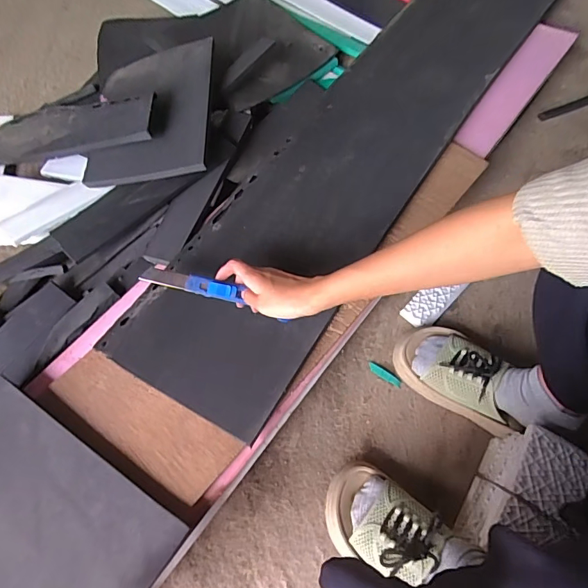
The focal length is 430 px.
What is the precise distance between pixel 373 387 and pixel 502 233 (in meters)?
0.326

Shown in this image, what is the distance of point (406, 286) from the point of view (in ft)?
1.350

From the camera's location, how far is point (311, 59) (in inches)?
31.40

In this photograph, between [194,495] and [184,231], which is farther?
[184,231]

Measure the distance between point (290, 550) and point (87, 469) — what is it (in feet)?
0.841

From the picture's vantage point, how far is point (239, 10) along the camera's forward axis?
2.818 feet

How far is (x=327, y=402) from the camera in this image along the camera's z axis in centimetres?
58.9

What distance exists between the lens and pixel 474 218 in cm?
35.0

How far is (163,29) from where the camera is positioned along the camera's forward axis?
78.1cm

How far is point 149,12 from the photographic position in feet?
2.872

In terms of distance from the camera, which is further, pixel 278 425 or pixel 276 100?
pixel 276 100

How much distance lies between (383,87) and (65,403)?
0.696 m

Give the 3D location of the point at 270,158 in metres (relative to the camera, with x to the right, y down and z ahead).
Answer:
(-0.036, -0.203, 0.659)

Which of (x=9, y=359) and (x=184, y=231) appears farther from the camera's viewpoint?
(x=184, y=231)

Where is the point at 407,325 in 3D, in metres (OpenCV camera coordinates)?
(0.169, 0.050, 0.639)

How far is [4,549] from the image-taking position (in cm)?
42.2

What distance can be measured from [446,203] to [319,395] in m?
0.349

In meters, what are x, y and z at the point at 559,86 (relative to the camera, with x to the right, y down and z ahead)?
(0.520, -0.403, 0.862)

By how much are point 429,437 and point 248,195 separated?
0.422 metres

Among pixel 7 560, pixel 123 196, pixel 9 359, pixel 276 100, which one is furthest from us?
pixel 276 100

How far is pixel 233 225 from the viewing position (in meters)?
0.600

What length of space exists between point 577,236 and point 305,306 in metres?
0.249

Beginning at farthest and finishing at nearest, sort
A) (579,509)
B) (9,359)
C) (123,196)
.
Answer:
(123,196) > (9,359) > (579,509)
